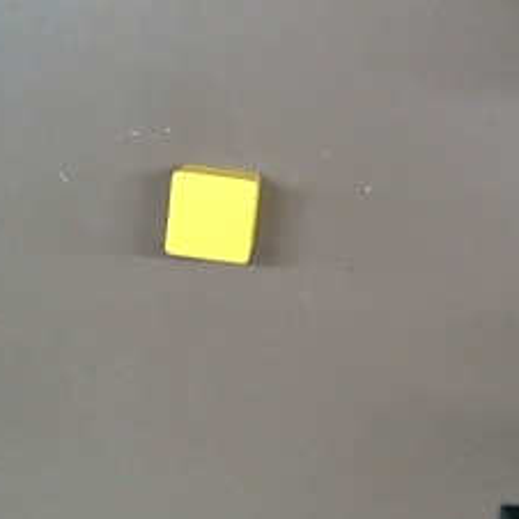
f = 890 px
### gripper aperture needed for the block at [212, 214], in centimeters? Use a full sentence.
The true width of the block at [212, 214] is 5 cm.

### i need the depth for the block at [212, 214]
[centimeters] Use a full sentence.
The distance between the lens and the block at [212, 214] is 52 cm.

